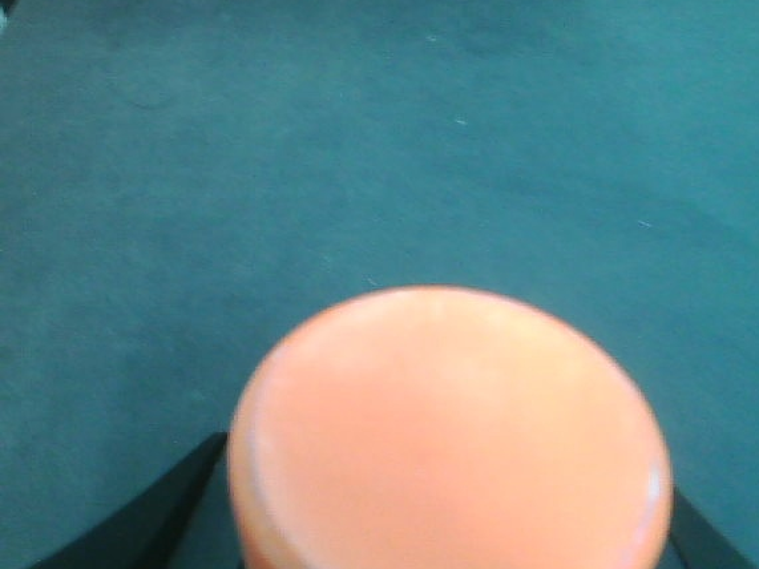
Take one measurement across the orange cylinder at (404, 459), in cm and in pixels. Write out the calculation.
Actual size ≈ 5.1 cm
Endpoints: (229, 459), (667, 459)
Apparent size = 667 - 229 = 438 px
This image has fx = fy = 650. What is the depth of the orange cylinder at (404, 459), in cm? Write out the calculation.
Depth = focal length · actual size / apparent size = 650 · 5.1 / 438 = 7.6 cm
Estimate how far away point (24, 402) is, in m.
0.37
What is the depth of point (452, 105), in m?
0.55
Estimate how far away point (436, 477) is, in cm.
7.3
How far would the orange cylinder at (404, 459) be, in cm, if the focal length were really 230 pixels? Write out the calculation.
Depth = focal length · actual size / apparent size = 230 · 5.1 / 438 = 2.7 cm
